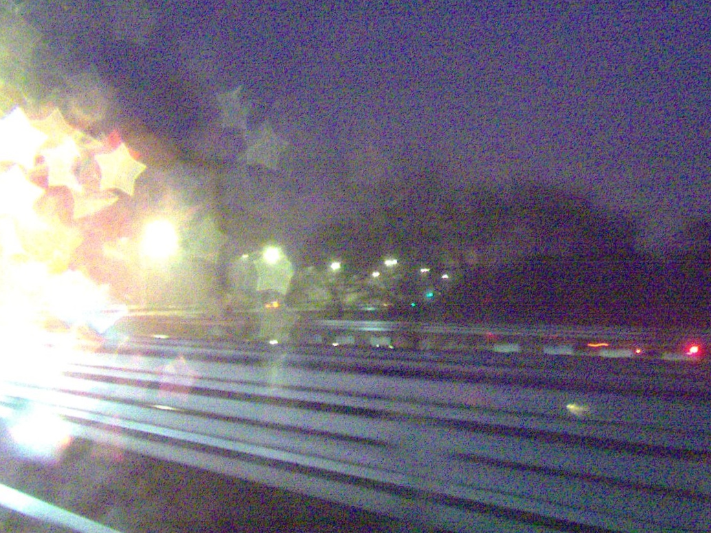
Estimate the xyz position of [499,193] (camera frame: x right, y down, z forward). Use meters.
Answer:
(6.88, -3.41, 32.02)

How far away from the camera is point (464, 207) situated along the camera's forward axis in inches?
1247

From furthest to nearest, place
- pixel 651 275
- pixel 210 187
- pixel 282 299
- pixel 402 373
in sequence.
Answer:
pixel 282 299
pixel 651 275
pixel 210 187
pixel 402 373

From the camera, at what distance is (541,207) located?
30764mm

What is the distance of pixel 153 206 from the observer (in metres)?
22.9

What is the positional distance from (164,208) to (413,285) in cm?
1417

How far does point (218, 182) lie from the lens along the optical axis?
25837mm

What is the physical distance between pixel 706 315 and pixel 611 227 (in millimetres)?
16575

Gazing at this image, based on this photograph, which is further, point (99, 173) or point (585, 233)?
point (585, 233)

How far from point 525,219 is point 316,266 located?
28.8 metres

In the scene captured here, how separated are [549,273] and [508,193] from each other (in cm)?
448

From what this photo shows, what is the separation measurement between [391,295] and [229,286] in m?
9.17

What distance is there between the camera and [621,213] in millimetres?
30791

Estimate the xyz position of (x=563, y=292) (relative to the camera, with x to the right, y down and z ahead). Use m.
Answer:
(10.19, 1.29, 32.65)

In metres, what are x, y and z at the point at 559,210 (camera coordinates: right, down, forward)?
(9.53, -2.51, 31.26)

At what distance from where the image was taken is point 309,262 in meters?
60.6

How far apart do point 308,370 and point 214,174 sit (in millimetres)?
15102

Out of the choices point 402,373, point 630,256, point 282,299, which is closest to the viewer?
point 402,373

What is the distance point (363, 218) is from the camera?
31309 mm

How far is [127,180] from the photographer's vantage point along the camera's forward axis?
22.5m

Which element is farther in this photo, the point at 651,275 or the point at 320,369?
the point at 651,275

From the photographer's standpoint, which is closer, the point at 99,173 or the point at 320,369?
the point at 320,369

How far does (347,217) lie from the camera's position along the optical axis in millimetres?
31815
